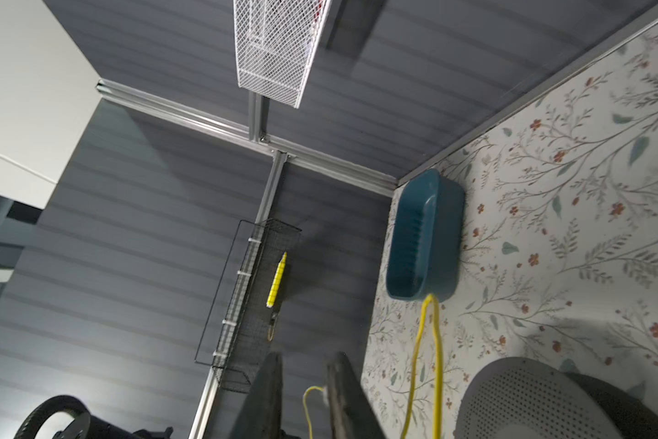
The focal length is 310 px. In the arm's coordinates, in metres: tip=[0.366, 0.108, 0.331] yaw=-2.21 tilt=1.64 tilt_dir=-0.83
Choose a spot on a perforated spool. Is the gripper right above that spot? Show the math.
Perforated spool: at (525, 408)
Spot straight below the gripper: right of the picture
Offset right in the picture: about -0.096 m
Offset up in the picture: about 0.149 m
Picture right, in the arm's axes = (cos(yaw), sin(yaw)) = (cos(-2.21), sin(-2.21)) = (-0.597, -0.803)
Picture up, in the arm's axes = (-sin(yaw), cos(yaw)) = (0.803, -0.597)
Move = offset right * picture right + offset up * picture up = -0.096 * (-0.597, -0.803) + 0.149 * (0.803, -0.597) = (0.177, -0.012) m
New position = tip + move = (0.366, 0.108) + (0.177, -0.012) = (0.543, 0.096) m
Length of the move = sqrt(0.177^2 + (-0.012)^2) = 0.177 m
Lined up (within 0.02 m)? 0.177 >= 0.02, so no
